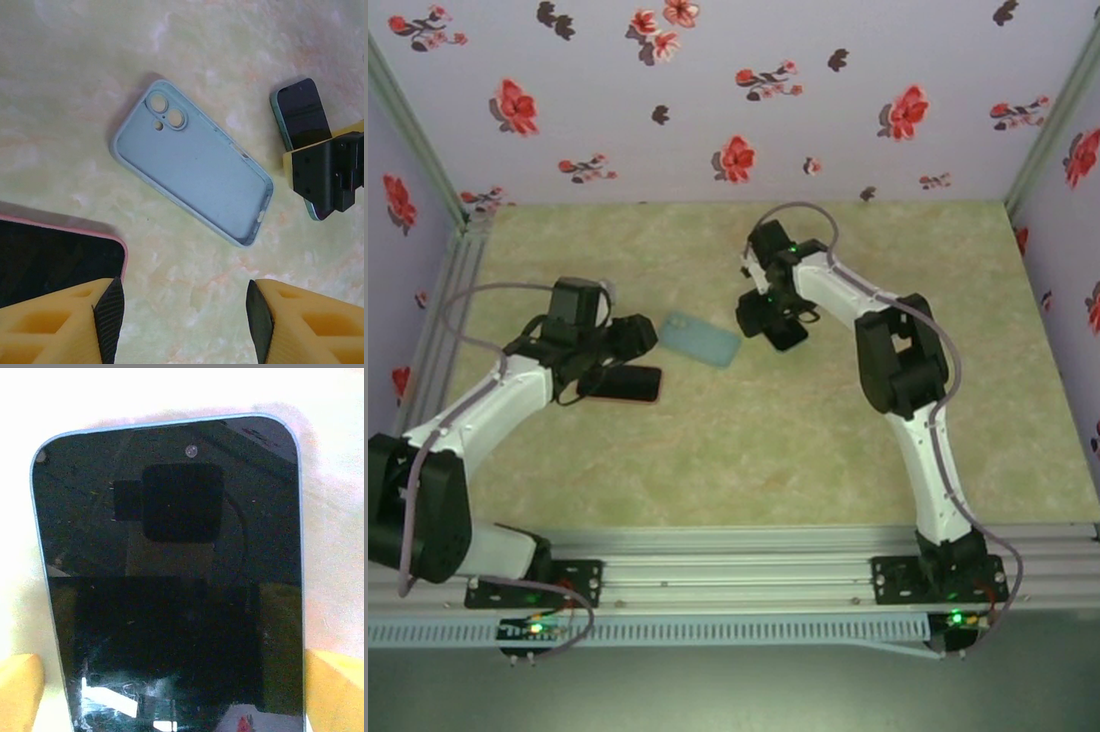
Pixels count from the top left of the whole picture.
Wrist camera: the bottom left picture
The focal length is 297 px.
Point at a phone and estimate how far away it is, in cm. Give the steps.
Location: (168, 596)
Edge pixels: (46, 577), (300, 572)
Span in the image = √((300 - 46)² + (577 - 572)²) = 254 px
Physical span ≈ 7.7 cm
Distance = focal length · physical span / span in the image = 297 · 7.7 / 254 = 9.0 cm
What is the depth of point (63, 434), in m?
0.082
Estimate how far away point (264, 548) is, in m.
0.088
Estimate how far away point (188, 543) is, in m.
0.088
